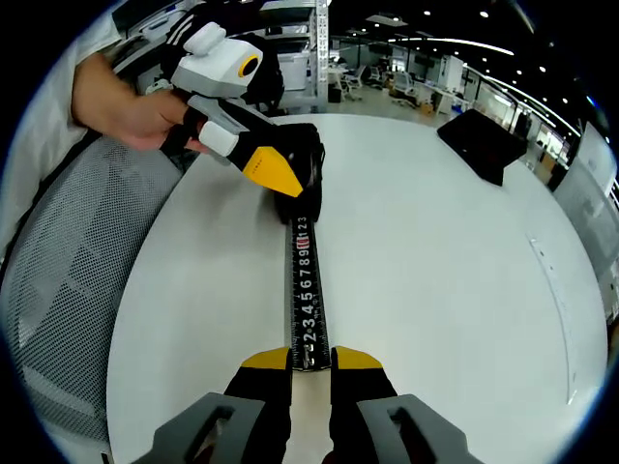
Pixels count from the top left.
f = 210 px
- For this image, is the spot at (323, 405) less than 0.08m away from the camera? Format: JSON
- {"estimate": false}
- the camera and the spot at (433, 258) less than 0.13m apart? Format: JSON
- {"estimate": false}
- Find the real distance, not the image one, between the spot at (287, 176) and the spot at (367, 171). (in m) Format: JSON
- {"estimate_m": 0.150}
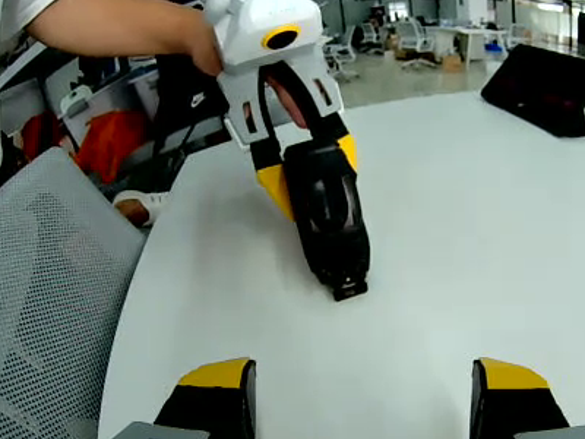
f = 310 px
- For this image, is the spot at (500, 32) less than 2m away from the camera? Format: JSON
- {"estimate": false}
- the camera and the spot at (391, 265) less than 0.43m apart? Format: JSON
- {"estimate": true}
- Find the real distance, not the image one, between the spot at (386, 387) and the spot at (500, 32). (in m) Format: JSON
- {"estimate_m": 5.252}
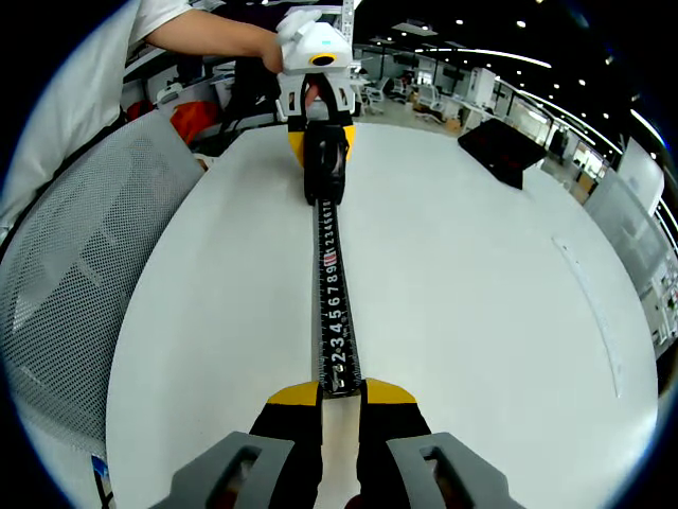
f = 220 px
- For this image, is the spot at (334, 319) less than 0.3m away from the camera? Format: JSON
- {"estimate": true}
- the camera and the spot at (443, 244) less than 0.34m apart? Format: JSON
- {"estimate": true}
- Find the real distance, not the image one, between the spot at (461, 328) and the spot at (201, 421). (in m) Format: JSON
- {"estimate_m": 0.202}
